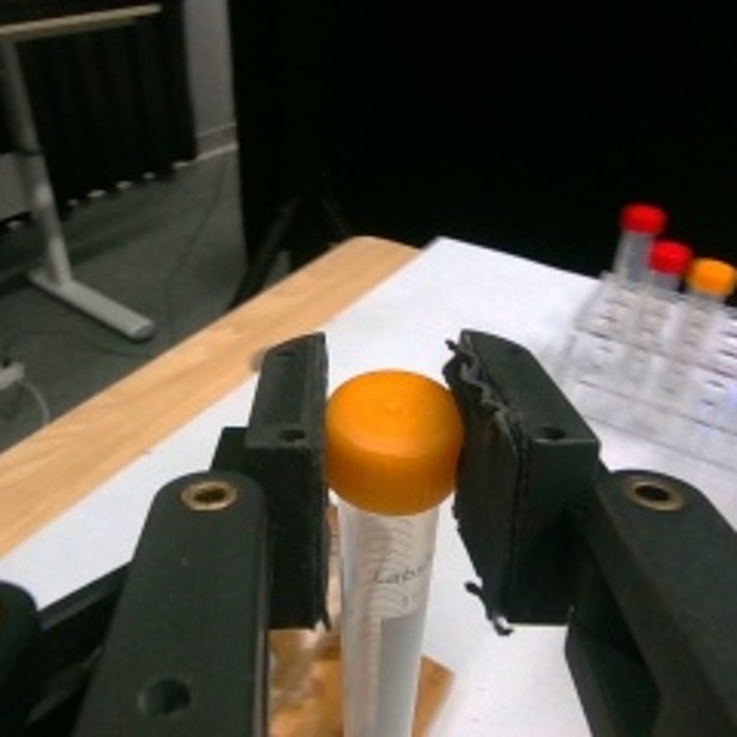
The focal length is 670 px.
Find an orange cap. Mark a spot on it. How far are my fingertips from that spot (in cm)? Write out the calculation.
Where the fingertips would meet: pixel (385, 414), depth: about 11.4 cm
Orange cap: pixel (394, 437), depth: about 8.3 cm
Ahead = object depth - fingertip depth = 8.3 - 11.4 = -3.1 cm
Right of the fingertips: about -0.1 cm
Down from the fingertips: about 0.1 cm
Distance = sqrt(ahead^2 + right^2 + down^2) = sqrt((-3.1)^2 + (-0.1)^2 + 0.1^2) = 3.1 cm
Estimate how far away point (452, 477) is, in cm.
8.9
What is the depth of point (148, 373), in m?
0.53
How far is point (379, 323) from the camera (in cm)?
55.0
